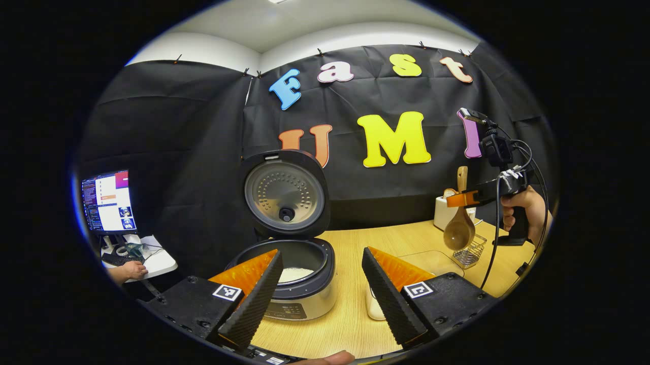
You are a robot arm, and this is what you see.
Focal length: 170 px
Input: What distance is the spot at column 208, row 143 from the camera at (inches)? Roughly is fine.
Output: About 29 inches
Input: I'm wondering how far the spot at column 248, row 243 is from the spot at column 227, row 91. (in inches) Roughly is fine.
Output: About 47 inches
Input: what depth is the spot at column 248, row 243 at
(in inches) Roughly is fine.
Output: About 37 inches
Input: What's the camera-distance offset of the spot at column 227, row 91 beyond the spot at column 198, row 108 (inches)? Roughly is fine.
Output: About 6 inches
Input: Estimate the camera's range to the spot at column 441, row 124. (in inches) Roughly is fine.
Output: About 23 inches
